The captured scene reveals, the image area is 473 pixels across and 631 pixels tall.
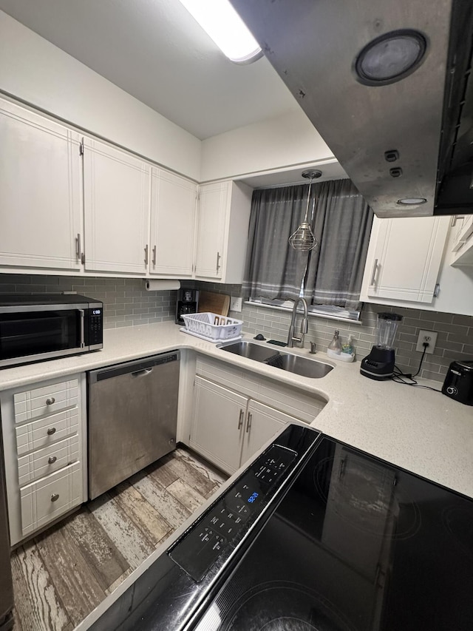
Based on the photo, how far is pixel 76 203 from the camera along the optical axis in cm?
151

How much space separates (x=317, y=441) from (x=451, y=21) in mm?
990

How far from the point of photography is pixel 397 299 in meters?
1.40

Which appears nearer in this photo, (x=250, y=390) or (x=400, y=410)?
(x=400, y=410)

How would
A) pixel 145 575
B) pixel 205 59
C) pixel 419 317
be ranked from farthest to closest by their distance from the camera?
pixel 419 317 → pixel 205 59 → pixel 145 575

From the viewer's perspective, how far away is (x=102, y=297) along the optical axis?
2.00m

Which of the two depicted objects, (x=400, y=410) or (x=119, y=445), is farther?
(x=119, y=445)

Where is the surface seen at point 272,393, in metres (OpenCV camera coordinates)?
(0.22, 0.48, 1.58)

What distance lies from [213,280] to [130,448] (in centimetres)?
138

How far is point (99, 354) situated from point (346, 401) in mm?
1404

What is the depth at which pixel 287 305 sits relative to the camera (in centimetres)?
221

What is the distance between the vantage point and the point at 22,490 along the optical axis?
1279mm

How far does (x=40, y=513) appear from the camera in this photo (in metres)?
1.36

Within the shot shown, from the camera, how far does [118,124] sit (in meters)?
1.63

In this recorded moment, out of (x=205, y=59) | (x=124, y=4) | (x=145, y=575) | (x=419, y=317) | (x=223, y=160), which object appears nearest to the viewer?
(x=145, y=575)

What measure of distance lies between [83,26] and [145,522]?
2.60 m

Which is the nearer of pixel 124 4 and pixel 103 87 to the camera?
pixel 124 4

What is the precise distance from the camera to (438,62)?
31cm

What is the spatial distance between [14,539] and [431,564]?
179 centimetres

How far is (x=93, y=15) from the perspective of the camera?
3.71 feet

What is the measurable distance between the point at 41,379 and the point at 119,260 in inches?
34.4

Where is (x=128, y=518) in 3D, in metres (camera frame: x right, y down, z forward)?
(-0.65, 1.23, 1.56)

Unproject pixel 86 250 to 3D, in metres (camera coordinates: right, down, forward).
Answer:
(-0.92, -0.40, 1.59)
